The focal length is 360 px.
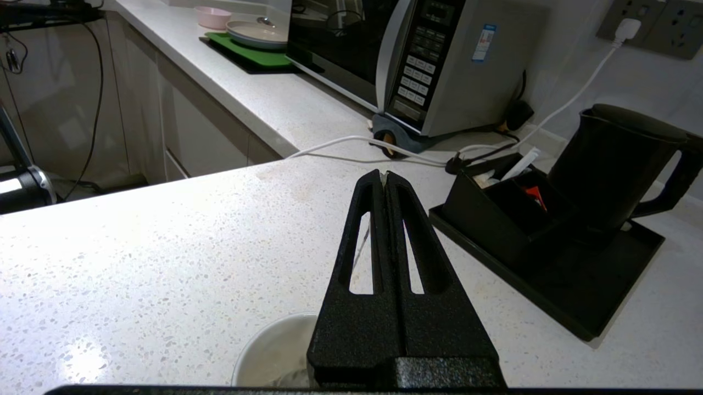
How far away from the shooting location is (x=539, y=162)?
0.78 m

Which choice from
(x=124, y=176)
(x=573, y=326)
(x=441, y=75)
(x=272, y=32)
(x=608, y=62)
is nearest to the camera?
(x=573, y=326)

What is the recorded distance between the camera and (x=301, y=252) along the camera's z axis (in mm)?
408

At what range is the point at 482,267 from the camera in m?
0.45

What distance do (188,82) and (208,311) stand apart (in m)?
0.82

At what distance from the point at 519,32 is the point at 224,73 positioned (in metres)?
0.65

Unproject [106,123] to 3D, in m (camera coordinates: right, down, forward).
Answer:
(-0.997, -0.315, 1.422)

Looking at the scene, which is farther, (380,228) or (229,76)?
(229,76)

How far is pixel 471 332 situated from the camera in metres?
0.07

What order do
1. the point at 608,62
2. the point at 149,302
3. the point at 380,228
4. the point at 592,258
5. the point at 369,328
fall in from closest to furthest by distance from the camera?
the point at 369,328 < the point at 380,228 < the point at 149,302 < the point at 592,258 < the point at 608,62

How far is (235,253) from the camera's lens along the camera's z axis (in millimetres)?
386

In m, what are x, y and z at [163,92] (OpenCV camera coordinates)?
(-0.611, -0.348, 1.137)

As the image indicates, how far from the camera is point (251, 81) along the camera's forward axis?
0.83m

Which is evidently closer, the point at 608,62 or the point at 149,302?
the point at 149,302

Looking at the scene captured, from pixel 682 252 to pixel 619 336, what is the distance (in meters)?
0.31

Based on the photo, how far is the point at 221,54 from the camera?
3.100 feet

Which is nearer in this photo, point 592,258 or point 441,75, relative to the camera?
point 592,258

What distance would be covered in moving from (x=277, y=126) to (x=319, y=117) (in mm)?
106

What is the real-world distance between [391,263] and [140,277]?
0.33m

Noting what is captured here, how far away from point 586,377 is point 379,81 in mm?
563

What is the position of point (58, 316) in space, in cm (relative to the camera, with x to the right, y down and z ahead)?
(-24.1, 9.4, 28.8)

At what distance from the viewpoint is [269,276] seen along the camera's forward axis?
1.215 ft

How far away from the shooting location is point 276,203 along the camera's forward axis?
18.52 inches
